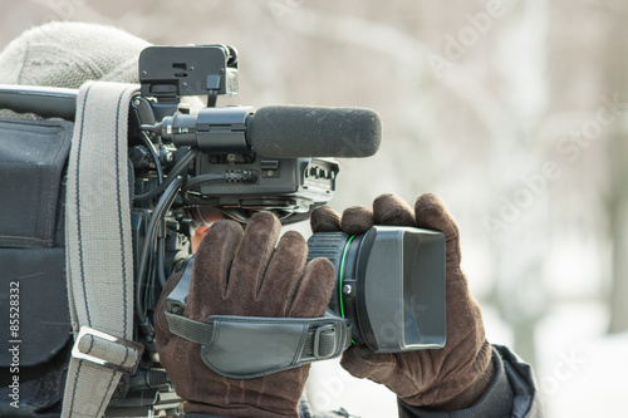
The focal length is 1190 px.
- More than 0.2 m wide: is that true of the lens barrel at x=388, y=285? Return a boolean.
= false
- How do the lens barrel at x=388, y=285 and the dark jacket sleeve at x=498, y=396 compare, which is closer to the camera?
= lens barrel
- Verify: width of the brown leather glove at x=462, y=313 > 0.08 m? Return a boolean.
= true
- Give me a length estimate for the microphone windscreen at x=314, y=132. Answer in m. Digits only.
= 0.098
